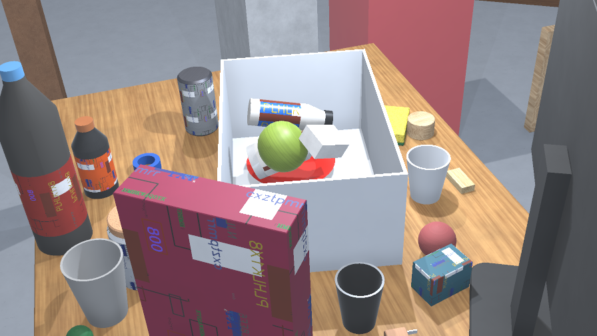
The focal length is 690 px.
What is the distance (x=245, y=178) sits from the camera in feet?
4.012

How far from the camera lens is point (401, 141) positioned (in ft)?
4.209

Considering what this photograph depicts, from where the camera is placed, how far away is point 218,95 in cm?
146.9

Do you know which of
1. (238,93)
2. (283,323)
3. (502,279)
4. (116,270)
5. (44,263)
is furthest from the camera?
(238,93)

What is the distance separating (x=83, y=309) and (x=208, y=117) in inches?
19.46

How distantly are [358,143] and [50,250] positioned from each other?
22.65 inches

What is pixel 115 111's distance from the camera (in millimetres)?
1433

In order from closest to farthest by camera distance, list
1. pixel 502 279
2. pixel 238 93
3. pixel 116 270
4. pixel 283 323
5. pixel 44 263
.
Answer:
pixel 283 323, pixel 116 270, pixel 502 279, pixel 44 263, pixel 238 93

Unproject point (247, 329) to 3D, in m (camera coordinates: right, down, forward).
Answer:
(-0.058, 0.183, 0.781)

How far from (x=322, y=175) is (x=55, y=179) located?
43.9 centimetres

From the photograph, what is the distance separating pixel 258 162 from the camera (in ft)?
3.793

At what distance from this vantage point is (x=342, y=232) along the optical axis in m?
0.990

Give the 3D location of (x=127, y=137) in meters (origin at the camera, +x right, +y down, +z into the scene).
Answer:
(-0.336, -0.061, 1.353)

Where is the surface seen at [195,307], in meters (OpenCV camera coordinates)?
(-0.119, 0.160, 0.794)

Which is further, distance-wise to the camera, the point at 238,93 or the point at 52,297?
the point at 238,93

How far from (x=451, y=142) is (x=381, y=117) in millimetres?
259

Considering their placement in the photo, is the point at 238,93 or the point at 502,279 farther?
the point at 238,93

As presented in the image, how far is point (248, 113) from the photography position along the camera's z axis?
1.135 m

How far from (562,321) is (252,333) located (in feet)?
1.107

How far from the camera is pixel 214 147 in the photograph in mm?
1312

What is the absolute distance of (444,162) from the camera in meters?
1.139

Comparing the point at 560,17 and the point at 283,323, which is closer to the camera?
the point at 283,323

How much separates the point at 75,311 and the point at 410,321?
47.6 centimetres
